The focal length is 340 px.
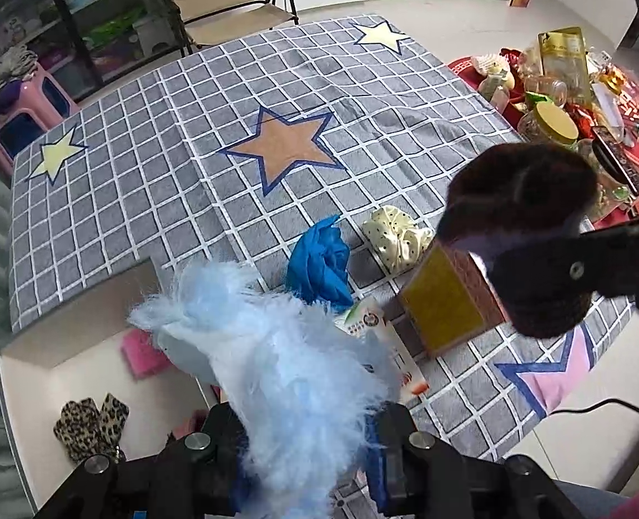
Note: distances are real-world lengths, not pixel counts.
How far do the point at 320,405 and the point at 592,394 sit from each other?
123.0 centimetres

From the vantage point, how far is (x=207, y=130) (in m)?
0.436

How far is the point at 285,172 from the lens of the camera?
40.4 cm

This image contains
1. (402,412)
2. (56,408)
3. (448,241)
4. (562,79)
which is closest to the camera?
(402,412)

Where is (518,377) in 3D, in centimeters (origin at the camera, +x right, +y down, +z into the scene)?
(21.1, 11.9, 29.9)

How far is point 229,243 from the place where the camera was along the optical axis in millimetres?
361

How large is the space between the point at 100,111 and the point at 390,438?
2.027 ft

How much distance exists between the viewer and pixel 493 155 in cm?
12.3

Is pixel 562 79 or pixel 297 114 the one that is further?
pixel 562 79

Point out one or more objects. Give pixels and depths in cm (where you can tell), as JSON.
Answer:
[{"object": "blue cloth", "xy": [320, 262], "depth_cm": 26.8}, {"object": "cream dotted scrunchie", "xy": [397, 237], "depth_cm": 31.8}, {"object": "pink stool", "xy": [23, 112]}, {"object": "small printed packet", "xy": [383, 339]}, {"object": "checked tablecloth", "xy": [206, 162], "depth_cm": 40.9}, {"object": "open white box", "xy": [39, 384], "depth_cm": 25.5}]

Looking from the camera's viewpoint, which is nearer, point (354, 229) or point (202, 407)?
point (202, 407)

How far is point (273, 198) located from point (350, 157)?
0.113 meters

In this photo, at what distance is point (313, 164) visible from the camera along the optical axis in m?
0.411

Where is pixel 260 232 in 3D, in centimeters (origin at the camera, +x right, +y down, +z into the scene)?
(-6.5, -3.0, 36.9)

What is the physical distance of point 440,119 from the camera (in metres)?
0.445

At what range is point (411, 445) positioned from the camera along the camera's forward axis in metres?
0.073

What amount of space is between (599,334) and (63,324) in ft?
1.971

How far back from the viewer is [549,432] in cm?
75.8
